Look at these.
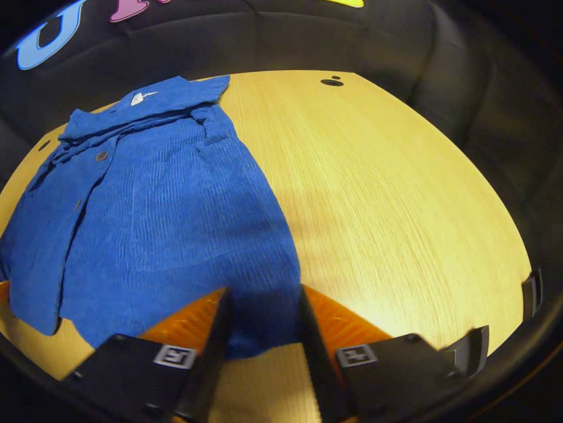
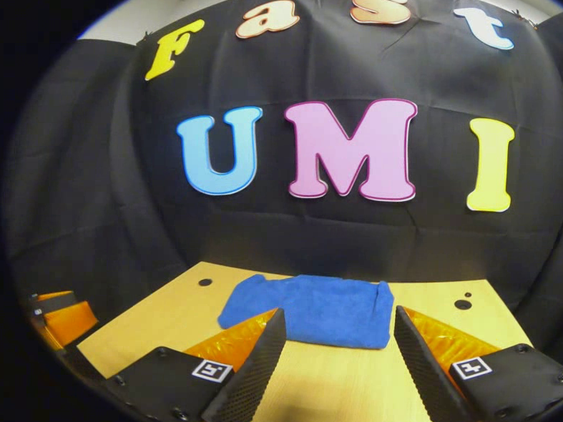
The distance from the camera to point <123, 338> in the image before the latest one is 58 millimeters.
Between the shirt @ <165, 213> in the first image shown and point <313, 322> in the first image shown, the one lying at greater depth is the shirt @ <165, 213> in the first image shown.
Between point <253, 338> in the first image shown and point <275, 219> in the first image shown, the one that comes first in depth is point <253, 338> in the first image shown.
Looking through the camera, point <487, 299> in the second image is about 420 millimeters away.
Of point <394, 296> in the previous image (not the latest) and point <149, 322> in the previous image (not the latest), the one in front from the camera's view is point <149, 322> in the previous image (not the latest).
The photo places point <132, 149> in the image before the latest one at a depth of 245 millimeters.
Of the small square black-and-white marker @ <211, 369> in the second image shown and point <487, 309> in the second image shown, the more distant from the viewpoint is point <487, 309> in the second image shown.
